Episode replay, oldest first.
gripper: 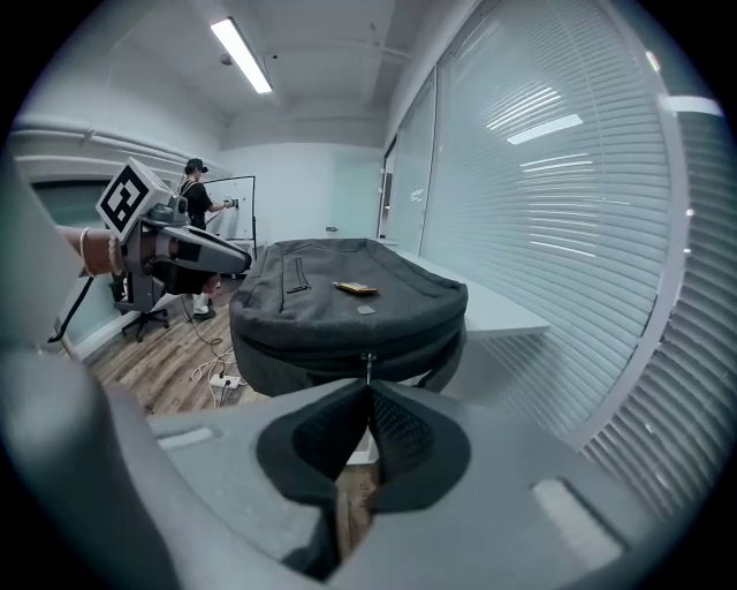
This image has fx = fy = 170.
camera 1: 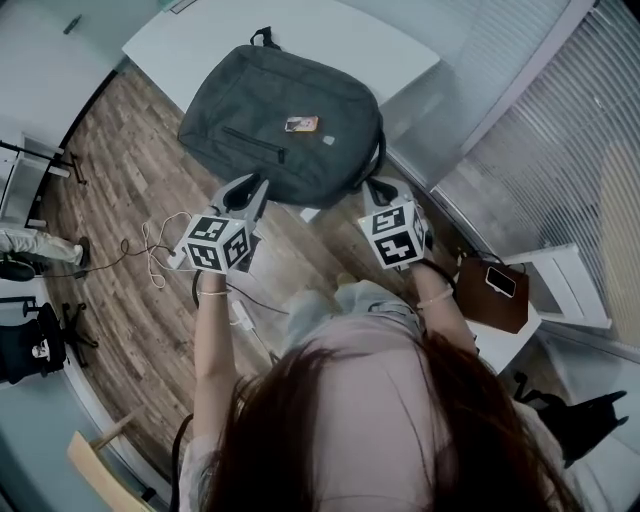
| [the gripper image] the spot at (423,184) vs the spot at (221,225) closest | spot at (423,184) |
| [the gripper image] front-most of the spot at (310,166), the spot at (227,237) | spot at (227,237) |
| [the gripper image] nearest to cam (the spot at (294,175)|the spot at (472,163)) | spot at (472,163) |
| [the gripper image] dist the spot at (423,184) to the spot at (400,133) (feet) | 4.3 |
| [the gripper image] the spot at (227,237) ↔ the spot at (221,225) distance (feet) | 0.7 |
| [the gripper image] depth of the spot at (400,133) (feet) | 5.4 |
